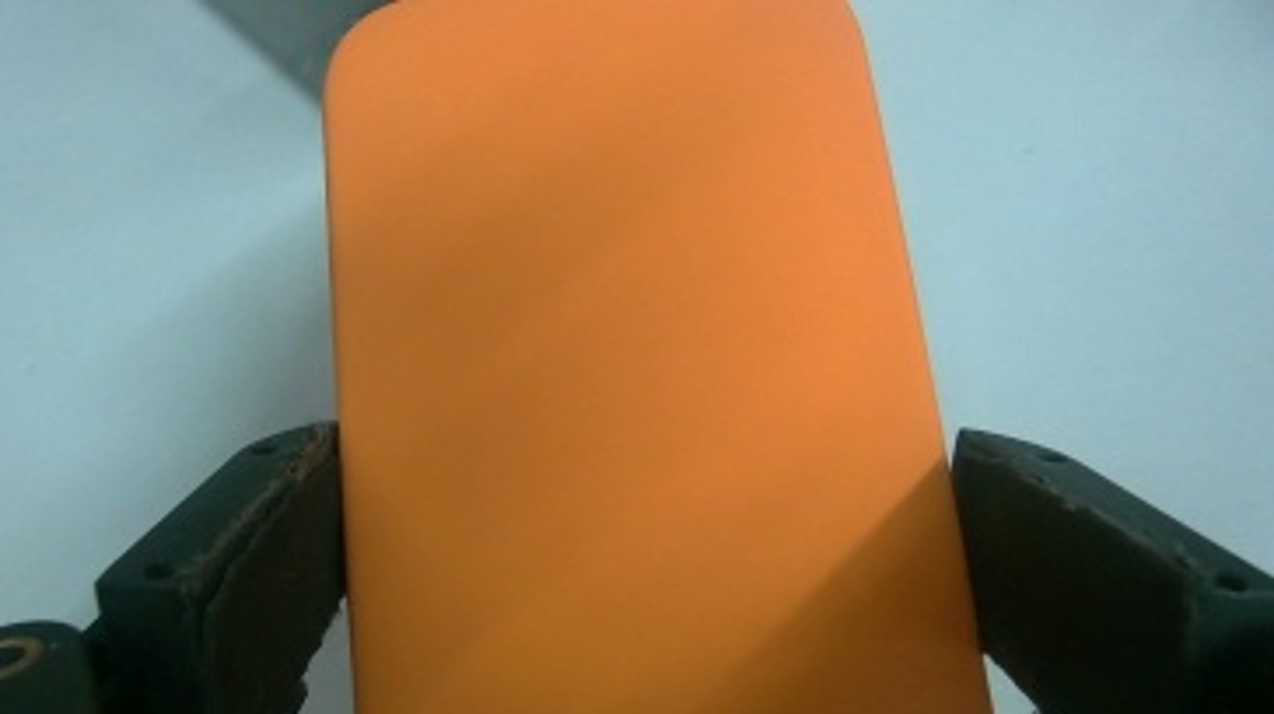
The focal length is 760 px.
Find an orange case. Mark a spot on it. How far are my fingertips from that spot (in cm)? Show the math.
Where the fingertips would meet: at (642, 470), depth ≈ 11.4 cm
Orange case: at (666, 652), depth ≈ 8.0 cm
Forward = object depth − fingertip depth = 8.0 − 11.4 = -3.4 cm
Right of the fingertips ≈ 0.0 cm
Down from the fingertips ≈ 1.7 cm
Straight-line distance = √(forward² + right² + down²) = √((-3.4)² + 0.0² + 1.7²) = 3.8 cm
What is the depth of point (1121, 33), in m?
0.206
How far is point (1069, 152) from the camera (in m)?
0.192
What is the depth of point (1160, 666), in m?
0.061
